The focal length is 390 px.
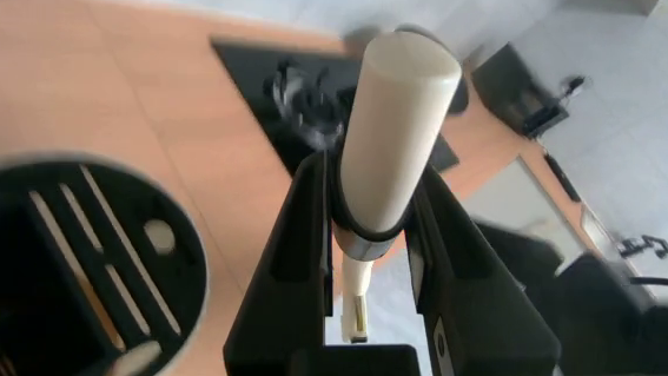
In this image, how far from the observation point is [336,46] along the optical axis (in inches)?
37.75

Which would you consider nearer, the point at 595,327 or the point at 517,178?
the point at 595,327

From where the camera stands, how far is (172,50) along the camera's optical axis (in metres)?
0.569

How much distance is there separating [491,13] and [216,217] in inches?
52.97

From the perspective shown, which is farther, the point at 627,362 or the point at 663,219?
the point at 663,219

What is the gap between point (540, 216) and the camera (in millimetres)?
1741

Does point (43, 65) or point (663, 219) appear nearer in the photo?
point (43, 65)

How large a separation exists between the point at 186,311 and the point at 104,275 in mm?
48

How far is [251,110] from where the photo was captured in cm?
62.4

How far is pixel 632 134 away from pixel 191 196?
211.1 centimetres

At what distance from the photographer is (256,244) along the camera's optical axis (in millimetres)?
525

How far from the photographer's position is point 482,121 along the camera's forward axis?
1.594 meters

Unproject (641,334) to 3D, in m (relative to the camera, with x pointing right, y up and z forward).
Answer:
(0.134, -0.064, 0.167)

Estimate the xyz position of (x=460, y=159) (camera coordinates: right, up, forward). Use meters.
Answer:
(0.400, 0.092, 1.230)

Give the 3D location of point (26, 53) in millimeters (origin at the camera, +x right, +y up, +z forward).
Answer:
(-345, 151, 424)

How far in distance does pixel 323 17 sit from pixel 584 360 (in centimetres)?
86.4

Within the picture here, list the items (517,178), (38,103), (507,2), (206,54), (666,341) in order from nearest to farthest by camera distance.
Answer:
(666,341)
(38,103)
(206,54)
(507,2)
(517,178)

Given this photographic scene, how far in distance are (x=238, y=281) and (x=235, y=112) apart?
10.45 inches

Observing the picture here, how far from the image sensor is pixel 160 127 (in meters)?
0.493

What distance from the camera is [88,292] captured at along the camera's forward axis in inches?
7.72

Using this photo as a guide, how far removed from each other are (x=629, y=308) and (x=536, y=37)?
206.4 cm

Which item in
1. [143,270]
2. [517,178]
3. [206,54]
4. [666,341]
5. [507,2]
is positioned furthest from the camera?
[517,178]

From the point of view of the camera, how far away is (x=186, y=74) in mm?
563
